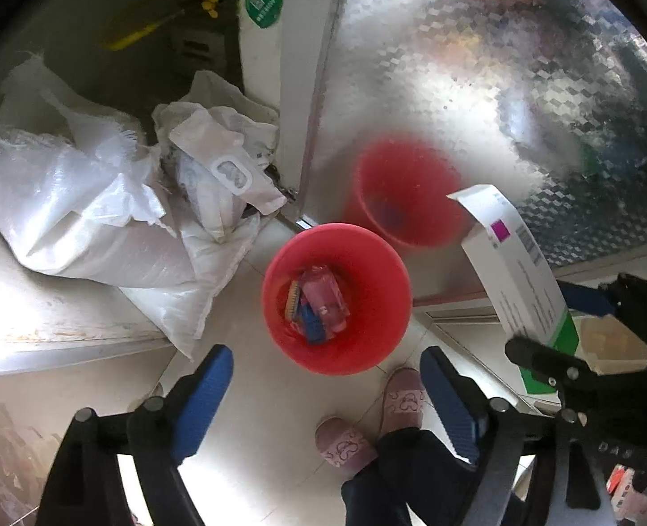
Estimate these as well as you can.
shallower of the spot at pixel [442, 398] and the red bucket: the spot at pixel [442, 398]
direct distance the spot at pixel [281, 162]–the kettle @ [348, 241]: not visible
